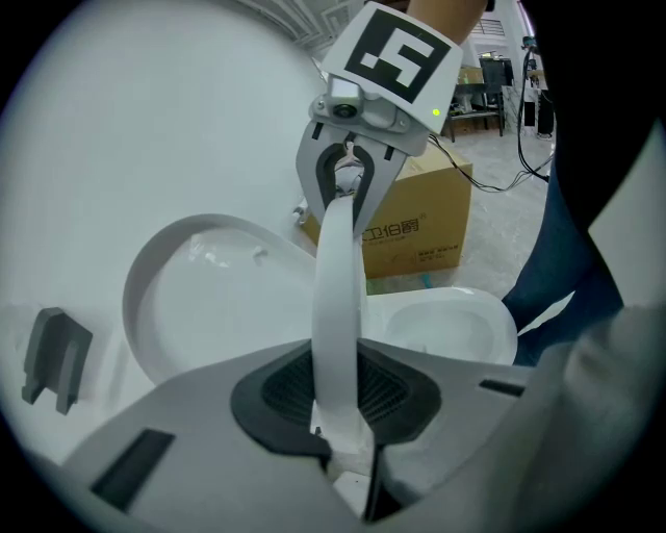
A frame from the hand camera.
> Is it the case that the spot at pixel 202,310 is closer to the camera than the spot at pixel 373,304? (Y/N)
Y
> Can you tell how far the spot at pixel 450,198 is from the camera in millimetres? Just the number.
536
> Compute the depth of the spot at pixel 225,254 in camera coordinates. (Unit: millimetres) Just the number.
269
> Which is the closer of the two, the spot at pixel 200,258 or the spot at pixel 441,335?
spot at pixel 200,258
